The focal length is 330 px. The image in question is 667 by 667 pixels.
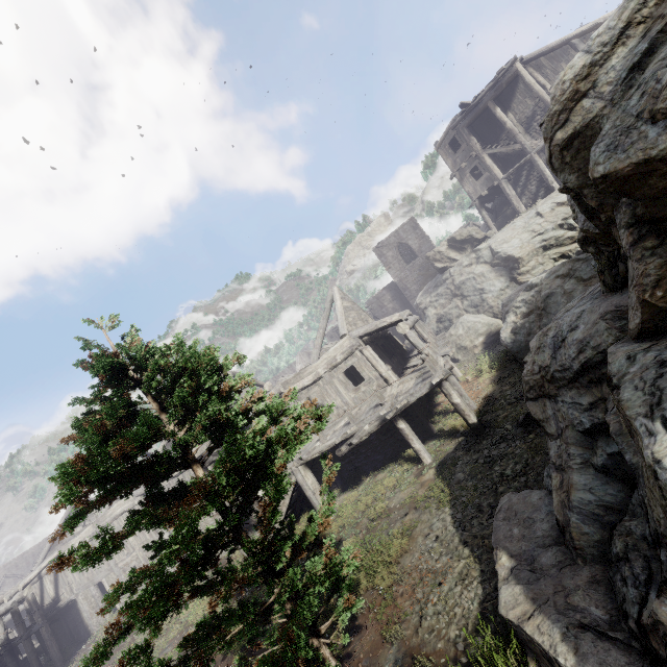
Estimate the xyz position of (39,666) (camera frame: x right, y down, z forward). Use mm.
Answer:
(-18553, 20983, 21016)

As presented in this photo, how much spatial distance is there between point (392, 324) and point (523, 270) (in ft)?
33.5

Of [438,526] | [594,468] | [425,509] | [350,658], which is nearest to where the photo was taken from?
[594,468]

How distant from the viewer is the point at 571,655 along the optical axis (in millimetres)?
3621

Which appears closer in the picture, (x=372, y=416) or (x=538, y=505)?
(x=538, y=505)

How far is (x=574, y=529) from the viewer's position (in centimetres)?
482

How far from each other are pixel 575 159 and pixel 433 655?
8101 millimetres

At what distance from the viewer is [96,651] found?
4.23 metres

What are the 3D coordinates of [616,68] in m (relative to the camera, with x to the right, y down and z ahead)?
(2.97, -2.79, 3.51)

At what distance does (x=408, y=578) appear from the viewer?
25.7ft

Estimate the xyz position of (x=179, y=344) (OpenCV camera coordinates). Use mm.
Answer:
(-2600, 185, 5641)

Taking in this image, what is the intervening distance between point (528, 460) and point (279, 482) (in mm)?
7319

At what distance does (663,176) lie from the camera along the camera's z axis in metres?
3.04

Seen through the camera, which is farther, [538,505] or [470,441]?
[470,441]

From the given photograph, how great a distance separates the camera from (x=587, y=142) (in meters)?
3.97

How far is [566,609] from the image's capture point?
162 inches

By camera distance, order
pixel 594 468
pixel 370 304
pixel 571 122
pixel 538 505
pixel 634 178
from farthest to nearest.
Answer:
pixel 370 304 > pixel 538 505 > pixel 594 468 > pixel 571 122 > pixel 634 178

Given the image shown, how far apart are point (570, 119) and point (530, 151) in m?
23.2

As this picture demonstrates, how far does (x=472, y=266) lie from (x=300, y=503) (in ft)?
59.4

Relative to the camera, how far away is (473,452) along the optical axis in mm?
10844

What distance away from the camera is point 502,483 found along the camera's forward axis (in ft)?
28.1

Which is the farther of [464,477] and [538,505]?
[464,477]

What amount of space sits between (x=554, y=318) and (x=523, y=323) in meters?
6.89
